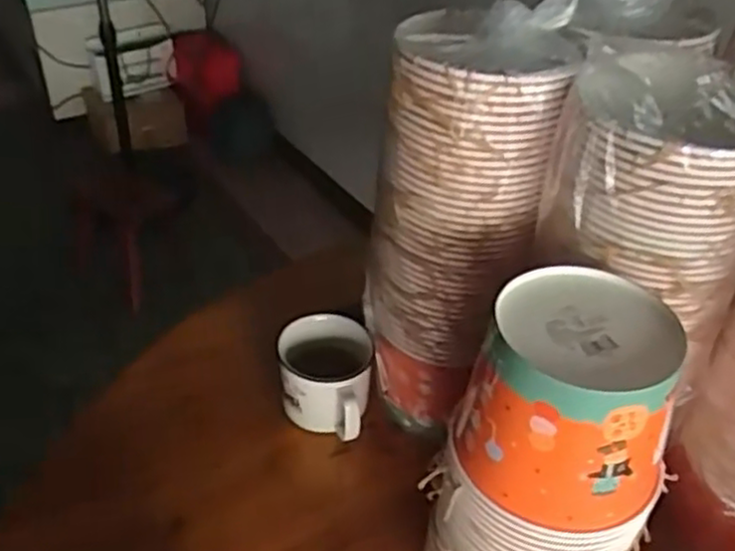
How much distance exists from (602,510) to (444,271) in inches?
9.90

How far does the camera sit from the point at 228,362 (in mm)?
948

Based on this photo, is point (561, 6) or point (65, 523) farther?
point (65, 523)

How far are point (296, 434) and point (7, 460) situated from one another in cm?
118.2

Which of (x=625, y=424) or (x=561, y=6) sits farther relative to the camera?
(x=561, y=6)

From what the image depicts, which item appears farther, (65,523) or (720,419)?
(65,523)

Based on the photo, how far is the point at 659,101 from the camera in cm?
52.7

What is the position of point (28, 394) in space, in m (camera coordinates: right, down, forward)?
(-0.842, 0.295, 1.814)

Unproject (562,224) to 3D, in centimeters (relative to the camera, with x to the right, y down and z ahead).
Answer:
(15.4, -4.1, 58.4)

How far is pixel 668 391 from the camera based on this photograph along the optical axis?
482 millimetres

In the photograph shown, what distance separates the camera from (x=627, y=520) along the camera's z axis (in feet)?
1.78

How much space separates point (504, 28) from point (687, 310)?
0.871 ft

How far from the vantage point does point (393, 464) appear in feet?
2.65

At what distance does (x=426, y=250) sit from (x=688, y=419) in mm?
275

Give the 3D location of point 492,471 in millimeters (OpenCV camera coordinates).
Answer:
(92, 144, 542)

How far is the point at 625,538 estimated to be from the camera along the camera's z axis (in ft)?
1.80

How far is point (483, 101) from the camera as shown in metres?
0.57

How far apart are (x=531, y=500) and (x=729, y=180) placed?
0.860 feet

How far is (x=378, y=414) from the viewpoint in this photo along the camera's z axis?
0.85m

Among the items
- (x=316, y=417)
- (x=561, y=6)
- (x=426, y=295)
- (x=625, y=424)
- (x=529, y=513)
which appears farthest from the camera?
(x=316, y=417)

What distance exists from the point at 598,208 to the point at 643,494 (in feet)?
0.69

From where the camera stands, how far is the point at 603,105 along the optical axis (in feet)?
1.76

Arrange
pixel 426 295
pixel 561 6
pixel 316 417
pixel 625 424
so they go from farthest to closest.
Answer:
pixel 316 417
pixel 426 295
pixel 561 6
pixel 625 424
